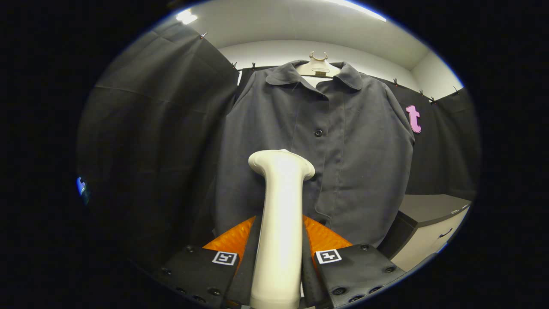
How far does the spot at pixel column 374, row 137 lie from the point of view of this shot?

25.3 centimeters

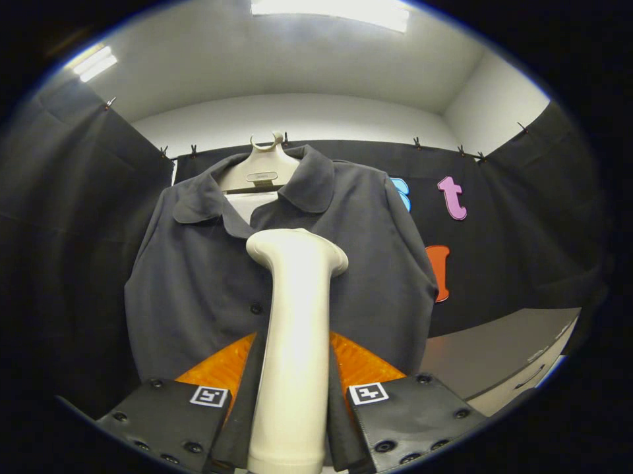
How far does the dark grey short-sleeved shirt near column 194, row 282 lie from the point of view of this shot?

26.0 centimeters

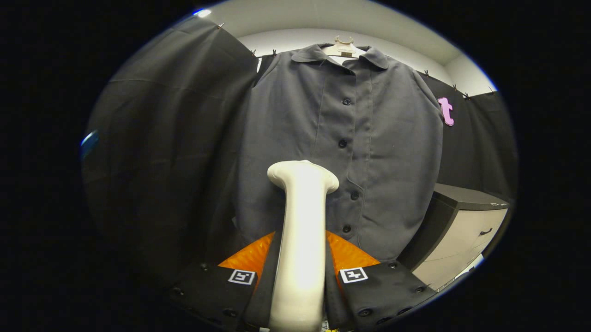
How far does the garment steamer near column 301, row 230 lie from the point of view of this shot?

10.2 centimeters

